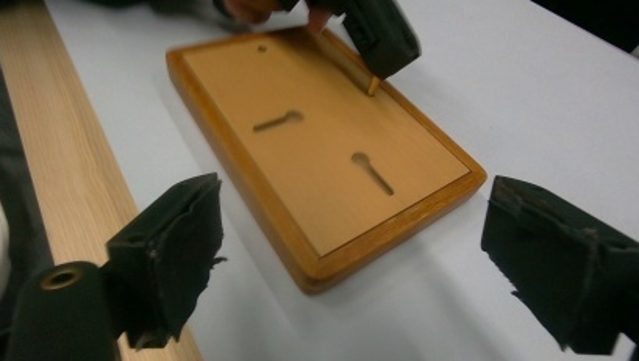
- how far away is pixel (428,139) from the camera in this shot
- 19.8 centimetres
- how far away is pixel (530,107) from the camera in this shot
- 27.5 centimetres
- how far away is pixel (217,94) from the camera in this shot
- 19.1 centimetres
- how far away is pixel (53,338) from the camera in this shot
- 4.8 centimetres
